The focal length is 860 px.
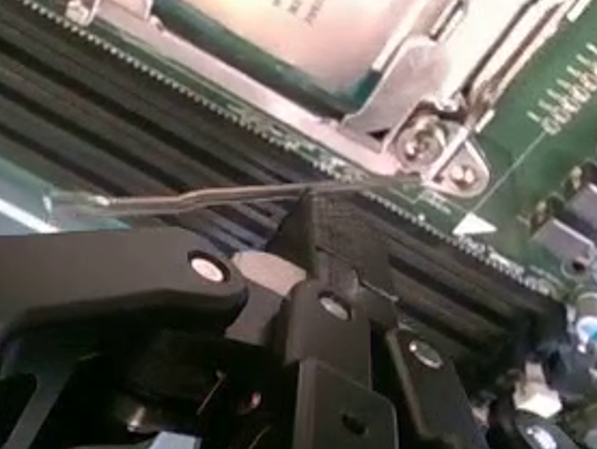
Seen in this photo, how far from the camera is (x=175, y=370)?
0.349 ft

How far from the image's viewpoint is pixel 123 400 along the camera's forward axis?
0.105 metres

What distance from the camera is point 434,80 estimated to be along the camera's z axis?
15.0cm

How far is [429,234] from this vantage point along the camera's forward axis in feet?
0.591

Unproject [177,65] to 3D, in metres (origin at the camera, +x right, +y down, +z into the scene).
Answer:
(-0.023, -0.030, 0.166)

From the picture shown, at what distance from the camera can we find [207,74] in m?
0.165

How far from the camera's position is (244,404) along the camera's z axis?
109 millimetres

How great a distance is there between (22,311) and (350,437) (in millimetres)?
36

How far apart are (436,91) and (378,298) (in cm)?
3.9

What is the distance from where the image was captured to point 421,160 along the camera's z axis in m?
0.161

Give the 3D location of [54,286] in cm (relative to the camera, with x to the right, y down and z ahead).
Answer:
(-2.6, 0.7, 9.1)

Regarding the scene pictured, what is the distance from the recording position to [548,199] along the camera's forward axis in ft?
0.546

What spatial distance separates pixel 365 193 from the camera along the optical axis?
0.581ft

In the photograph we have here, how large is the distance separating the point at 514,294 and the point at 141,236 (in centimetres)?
9.9

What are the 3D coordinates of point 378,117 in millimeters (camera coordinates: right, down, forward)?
(15, -19, 157)

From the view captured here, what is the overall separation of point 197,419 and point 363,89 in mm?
71

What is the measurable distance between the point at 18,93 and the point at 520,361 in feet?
0.392

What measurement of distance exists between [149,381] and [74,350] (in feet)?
0.045
